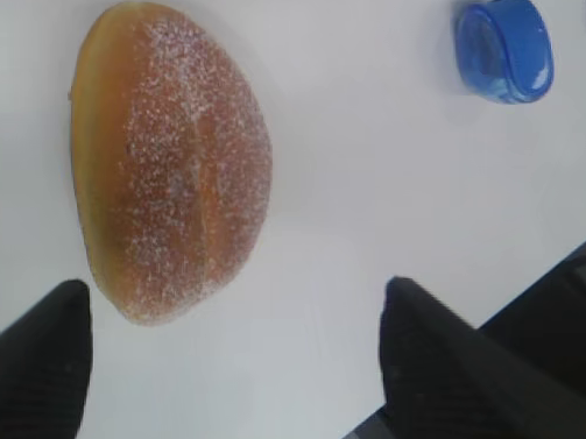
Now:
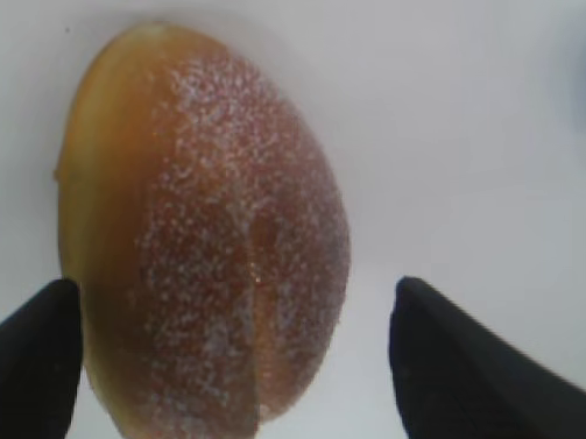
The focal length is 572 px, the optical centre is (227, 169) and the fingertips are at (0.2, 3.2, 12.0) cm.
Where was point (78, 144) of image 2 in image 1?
[85, 71]
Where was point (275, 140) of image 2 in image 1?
[214, 70]
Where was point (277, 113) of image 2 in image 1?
[216, 55]
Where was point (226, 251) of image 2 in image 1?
[181, 129]
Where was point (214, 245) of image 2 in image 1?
[173, 125]
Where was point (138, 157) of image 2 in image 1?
[124, 74]
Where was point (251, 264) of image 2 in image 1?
[197, 143]
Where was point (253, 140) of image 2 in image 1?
[200, 69]
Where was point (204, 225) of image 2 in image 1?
[167, 113]
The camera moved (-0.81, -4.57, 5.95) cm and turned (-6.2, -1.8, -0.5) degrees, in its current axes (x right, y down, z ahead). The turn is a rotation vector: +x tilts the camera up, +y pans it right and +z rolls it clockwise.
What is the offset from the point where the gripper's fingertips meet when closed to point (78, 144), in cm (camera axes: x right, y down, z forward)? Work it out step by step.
Same point in image 1: (85, 71)
Lens distortion: small
With the camera's turn undone = (85, 71) rotated by (6.2, 1.8, 0.5) degrees = (102, 6)
Parallax in y = 6 - 144 = -138 px
Pixels from centre = 6 - 169 = -163 px
Depth = (focal length · move down - pixels from centre · move ahead) / parallax = (572 · (-4.57) - (-163) · 5.95) / (-138) = (-2614.04 - (-969.85)) / (-138) = -1644.19 / (-138) = 11.9 cm
Right of the camera = (x - centre x) · depth / focal length = (78 - 227) · 11.9 / 572 = -3.1 cm
Down from the camera = (y - centre y) · depth / focal length = (144 - 169) · 11.9 / 572 = -0.5 cm
From the fingertips = (right, down, depth) - fingertips = (-3.1, -0.5, 11.9) - (0.2, 3.2, 12.0) = (-3.3, -3.7, -0.1) cm
If I closed now, would that point be between the fingertips? no
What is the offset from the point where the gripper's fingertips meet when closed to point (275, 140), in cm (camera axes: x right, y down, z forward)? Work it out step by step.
Same point in image 1: (214, 70)
Lens distortion: small
With the camera's turn undone = (214, 70) rotated by (6.2, 1.8, 0.5) degrees = (233, 5)
Parallax in y = 5 - 140 = -135 px
Pixels from centre = 5 - 169 = -164 px
Depth = (focal length · move down - pixels from centre · move ahead) / parallax = (572 · (-4.57) - (-164) · 5.95) / (-135) = (-2614.04 - (-975.8)) / (-135) = -1638.24 / (-135) = 12.1 cm
Right of the camera = (x - centre x) · depth / focal length = (275 - 227) · 12.1 / 572 = 1.0 cm
Down from the camera = (y - centre y) · depth / focal length = (140 - 169) · 12.1 / 572 = -0.6 cm
From the fingertips = (right, down, depth) - fingertips = (1.0, -0.6, 12.1) - (0.2, 3.2, 12.0) = (0.8, -3.8, 0.1) cm
If I closed now, would that point be between the fingertips? no
